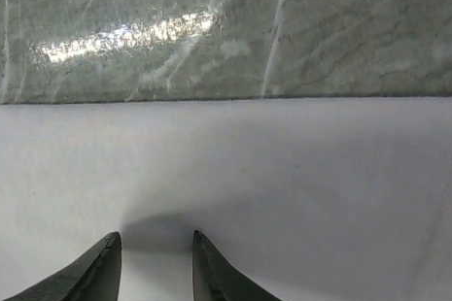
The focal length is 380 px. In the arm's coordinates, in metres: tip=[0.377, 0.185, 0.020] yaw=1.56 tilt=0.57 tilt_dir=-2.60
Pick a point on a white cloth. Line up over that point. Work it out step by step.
White cloth: pixel (334, 201)
Spot straight below the gripper: (161, 234)
Error right in the image ≈ 0.062 m
Error up in the image ≈ 0.022 m
Image right, in the arm's axes = (cos(yaw), sin(yaw)) = (cos(1.56), sin(1.56)) = (0.011, 1.000)
Image up, in the arm's axes = (-sin(yaw), cos(yaw)) = (-1.000, 0.011)
Move = error right × image right + error up × image up = 0.062 × (0.011, 1.000) + 0.022 × (-1.000, 0.011) = (-0.021, 0.062) m
Target = tip + move = (0.377, 0.185) + (-0.021, 0.062) = (0.356, 0.247) m
Distance to move = √((-0.021)² + 0.062²) = 0.065 m
Lined up already (within 0.02 m)? 0.065 ≥ 0.02, so no
